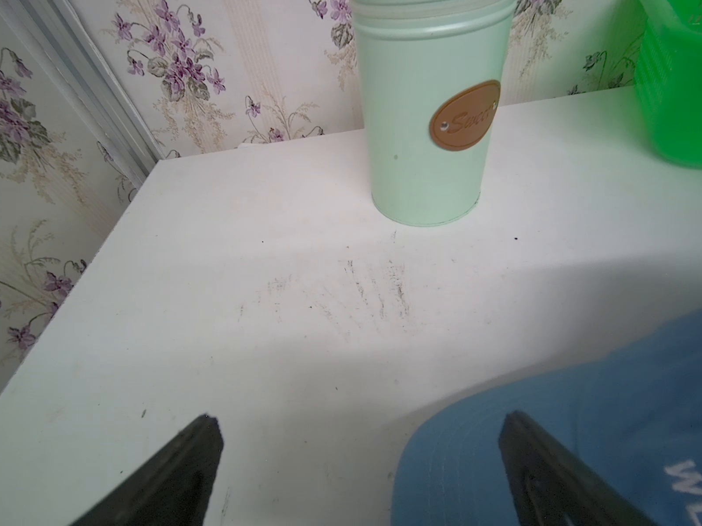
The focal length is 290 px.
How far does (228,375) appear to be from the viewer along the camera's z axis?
20.4 centimetres

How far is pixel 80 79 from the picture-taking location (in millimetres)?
352

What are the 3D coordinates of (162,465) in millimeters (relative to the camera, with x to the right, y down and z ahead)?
(-46, 47, 75)

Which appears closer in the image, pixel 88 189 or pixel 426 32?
pixel 426 32

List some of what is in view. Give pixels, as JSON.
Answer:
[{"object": "blue baseball cap", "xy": [629, 410]}]

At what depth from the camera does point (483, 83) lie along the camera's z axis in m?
0.185

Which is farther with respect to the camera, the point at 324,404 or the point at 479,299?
the point at 479,299

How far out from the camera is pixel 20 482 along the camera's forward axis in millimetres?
183

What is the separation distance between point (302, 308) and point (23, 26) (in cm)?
40.2

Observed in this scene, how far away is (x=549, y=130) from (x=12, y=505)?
51.5cm

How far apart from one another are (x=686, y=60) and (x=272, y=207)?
0.362m

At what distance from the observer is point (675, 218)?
0.223m

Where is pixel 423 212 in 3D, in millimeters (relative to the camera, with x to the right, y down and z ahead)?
(62, -41, 250)

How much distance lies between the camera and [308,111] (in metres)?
0.411

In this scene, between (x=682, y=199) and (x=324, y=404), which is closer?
(x=324, y=404)

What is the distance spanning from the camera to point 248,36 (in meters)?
0.356

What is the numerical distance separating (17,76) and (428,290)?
0.448m

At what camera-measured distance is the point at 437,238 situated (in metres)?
0.250
